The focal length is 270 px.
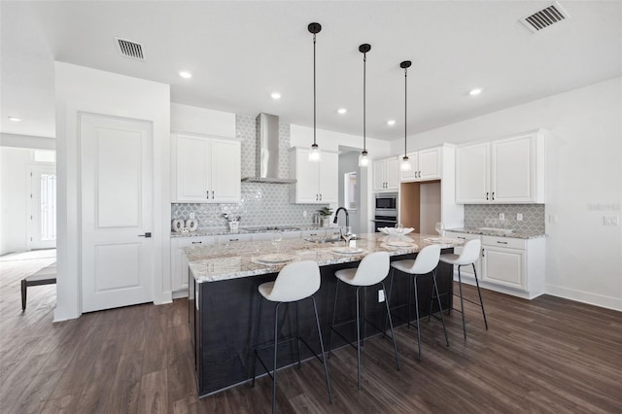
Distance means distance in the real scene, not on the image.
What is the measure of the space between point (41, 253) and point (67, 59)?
623 cm

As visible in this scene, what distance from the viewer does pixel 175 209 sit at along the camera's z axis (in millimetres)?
4141

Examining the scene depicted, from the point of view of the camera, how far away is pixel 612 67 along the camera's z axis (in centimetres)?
307

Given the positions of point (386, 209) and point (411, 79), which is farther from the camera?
point (386, 209)

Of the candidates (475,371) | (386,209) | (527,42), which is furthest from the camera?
(386,209)

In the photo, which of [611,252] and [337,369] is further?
[611,252]

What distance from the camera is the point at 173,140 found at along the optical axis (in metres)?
3.83

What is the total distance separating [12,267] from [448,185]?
8496 millimetres

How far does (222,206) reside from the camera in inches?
179

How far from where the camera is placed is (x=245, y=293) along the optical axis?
198 centimetres

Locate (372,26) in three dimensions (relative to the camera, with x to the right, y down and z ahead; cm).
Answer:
(55, -159, 237)

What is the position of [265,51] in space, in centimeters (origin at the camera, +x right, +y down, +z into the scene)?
(-47, -161, 278)

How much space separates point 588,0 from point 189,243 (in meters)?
4.63

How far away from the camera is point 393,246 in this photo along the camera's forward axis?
2604 millimetres

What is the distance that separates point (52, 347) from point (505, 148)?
596cm

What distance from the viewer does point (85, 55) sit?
285 centimetres

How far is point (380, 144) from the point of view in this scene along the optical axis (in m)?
6.44

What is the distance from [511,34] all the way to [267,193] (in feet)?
12.8

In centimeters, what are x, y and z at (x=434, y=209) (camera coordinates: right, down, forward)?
(249, 5, 540)

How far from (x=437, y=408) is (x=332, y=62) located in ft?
10.5

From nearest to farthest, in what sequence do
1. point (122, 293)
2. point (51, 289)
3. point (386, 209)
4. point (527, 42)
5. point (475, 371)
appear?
point (475, 371) < point (527, 42) < point (122, 293) < point (51, 289) < point (386, 209)

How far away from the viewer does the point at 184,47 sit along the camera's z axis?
106 inches

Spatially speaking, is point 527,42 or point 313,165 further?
point 313,165
